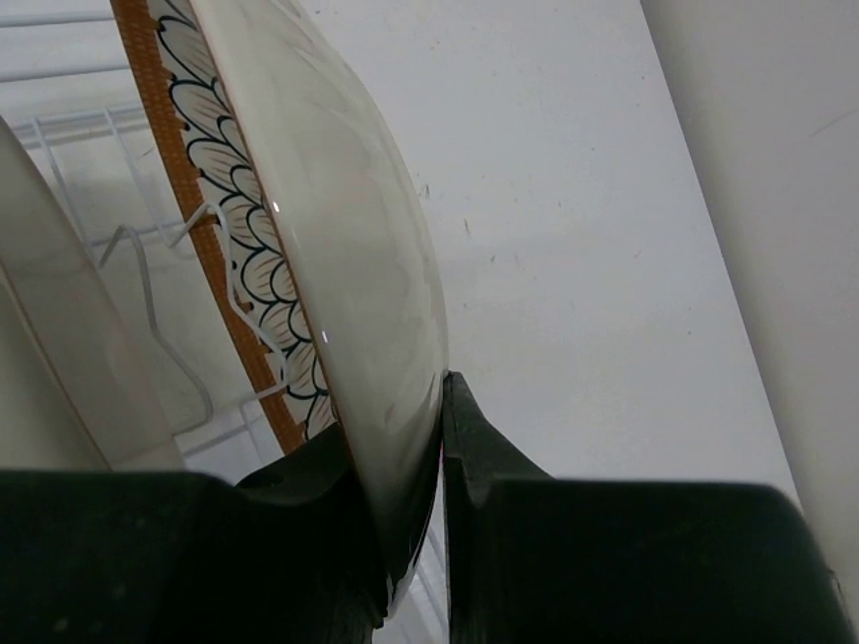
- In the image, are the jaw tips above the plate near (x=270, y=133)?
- No.
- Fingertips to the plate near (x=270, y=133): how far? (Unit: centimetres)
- Around 8 cm to the plate near (x=270, y=133).
